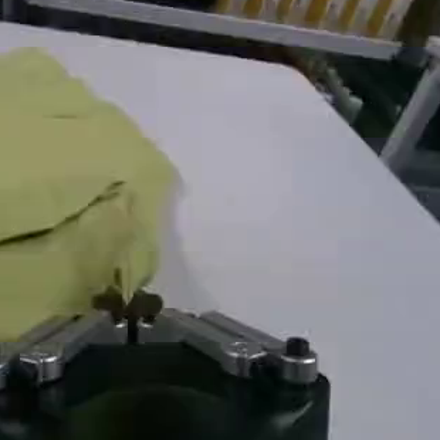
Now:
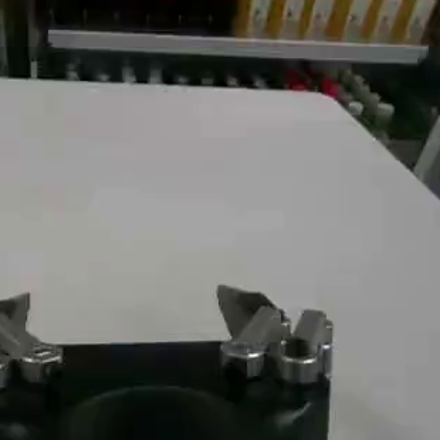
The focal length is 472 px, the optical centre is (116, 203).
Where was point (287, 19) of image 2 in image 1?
[267, 0]
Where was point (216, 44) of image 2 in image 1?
[195, 18]
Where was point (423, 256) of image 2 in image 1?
[363, 221]
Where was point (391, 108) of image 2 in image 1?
[360, 103]
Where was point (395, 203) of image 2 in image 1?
[344, 172]
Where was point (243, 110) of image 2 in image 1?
[208, 74]
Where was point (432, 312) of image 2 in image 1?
[362, 271]
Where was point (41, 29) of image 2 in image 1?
out of view
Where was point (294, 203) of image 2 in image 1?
[244, 162]
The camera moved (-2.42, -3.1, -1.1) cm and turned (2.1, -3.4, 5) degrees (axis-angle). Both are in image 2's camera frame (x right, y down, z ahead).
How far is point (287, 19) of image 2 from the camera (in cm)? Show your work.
Same point in image 1: (267, 0)
Lens distortion: small
With the camera's turn undone = (267, 0) rotated by (-2.1, 3.4, -5) degrees = (278, 3)
Shift in y = 3 − 19 = -16 px
Pixels from centre = 3 − 203 = -200 px
Depth = (focal length × move down − pixels from centre × move ahead) ÷ shift = (472 × (-3.1) − (-200) × (-1.1)) ÷ (-16) = (-1463.2 − 220) ÷ (-16) = -1683.2 ÷ (-16) = 105.2 cm
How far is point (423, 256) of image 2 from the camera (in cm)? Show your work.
Same point in image 1: (363, 221)
Lens distortion: small
With the camera's turn undone = (363, 221) rotated by (-2.1, 3.4, -5) degrees = (402, 216)
Shift in y = 216 − 256 = -40 px
Pixels from centre = 216 − 203 = 13 px
Depth = (focal length × move down − pixels from centre × move ahead) ÷ shift = (472 × (-3.1) − 13 × (-1.1)) ÷ (-40) = (-1463.2 − (-14.3)) ÷ (-40) = -1448.9 ÷ (-40) = 36.2 cm
